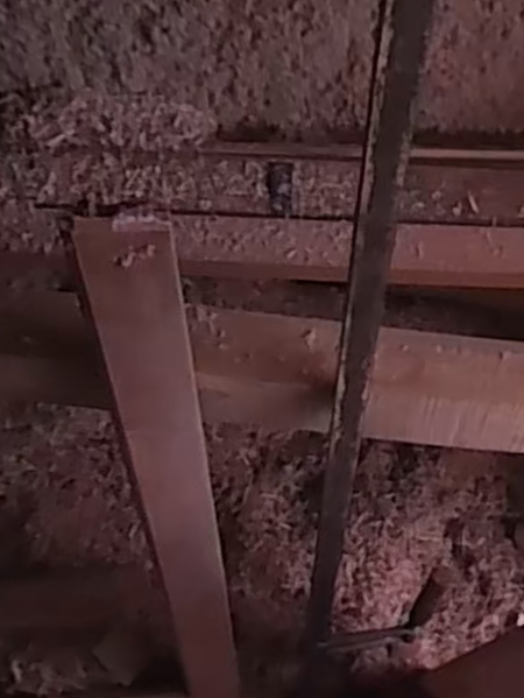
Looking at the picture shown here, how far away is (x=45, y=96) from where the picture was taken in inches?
35.59

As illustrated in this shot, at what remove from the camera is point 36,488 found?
3.946 ft

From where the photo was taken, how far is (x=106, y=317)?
2.079 ft

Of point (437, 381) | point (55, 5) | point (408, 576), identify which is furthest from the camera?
point (408, 576)

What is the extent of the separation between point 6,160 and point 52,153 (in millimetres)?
43

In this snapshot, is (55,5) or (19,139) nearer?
(55,5)

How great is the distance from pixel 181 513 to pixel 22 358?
0.655 feet

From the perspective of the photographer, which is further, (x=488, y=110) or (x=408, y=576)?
(x=408, y=576)

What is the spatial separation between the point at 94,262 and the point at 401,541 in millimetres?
767

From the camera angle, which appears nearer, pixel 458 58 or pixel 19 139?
pixel 458 58

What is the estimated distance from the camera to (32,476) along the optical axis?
1197mm

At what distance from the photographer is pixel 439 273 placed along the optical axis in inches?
32.79

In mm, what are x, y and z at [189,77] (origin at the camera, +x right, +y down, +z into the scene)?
(-65, -253, 883)

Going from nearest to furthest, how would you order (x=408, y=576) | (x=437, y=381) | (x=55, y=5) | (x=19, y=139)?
(x=437, y=381), (x=55, y=5), (x=19, y=139), (x=408, y=576)

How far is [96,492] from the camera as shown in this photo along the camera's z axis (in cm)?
121.6

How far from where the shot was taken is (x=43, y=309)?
0.742 m

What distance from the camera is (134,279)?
2.029 ft

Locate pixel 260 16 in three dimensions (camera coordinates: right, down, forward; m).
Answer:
(0.002, -0.282, 0.798)

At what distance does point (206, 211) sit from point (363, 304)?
11.77 inches

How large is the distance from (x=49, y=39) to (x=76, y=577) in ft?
2.146

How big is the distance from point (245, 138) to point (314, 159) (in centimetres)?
9.9

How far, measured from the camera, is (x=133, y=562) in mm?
1183

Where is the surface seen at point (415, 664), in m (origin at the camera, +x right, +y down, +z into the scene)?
(0.215, 0.446, 1.211)
